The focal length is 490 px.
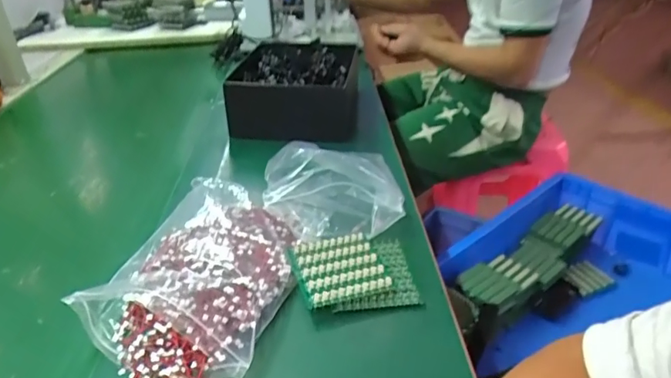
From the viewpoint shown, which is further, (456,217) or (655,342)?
(456,217)

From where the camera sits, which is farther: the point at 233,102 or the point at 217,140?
the point at 233,102

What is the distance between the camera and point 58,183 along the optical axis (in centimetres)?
105.7

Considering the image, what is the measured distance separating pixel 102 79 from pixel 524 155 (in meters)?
1.273

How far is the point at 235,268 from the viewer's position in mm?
416

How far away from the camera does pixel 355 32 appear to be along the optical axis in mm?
1252

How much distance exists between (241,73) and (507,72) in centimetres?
70.3

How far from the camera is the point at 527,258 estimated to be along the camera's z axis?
3.158 feet

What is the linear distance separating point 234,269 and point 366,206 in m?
0.179

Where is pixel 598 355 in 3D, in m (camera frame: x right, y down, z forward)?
(0.163, 0.103, 0.305)

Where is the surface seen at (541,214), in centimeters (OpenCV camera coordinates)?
(46.2, 5.6, 110.1)

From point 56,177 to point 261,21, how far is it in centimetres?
56.8

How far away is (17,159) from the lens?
3.238 ft

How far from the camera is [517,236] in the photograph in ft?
3.446

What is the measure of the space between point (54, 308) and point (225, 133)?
1.951 feet

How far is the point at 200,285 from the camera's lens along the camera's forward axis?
15.91 inches

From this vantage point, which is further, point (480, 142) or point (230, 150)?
point (480, 142)

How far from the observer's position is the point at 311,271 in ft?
1.494

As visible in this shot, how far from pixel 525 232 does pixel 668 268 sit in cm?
29.9

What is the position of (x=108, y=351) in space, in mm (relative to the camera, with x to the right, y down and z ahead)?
(-181, 129, 392)

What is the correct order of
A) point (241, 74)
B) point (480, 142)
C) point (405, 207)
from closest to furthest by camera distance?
point (405, 207)
point (241, 74)
point (480, 142)

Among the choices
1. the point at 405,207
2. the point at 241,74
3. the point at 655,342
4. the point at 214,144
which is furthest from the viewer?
the point at 241,74

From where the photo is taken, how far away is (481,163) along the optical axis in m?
1.284
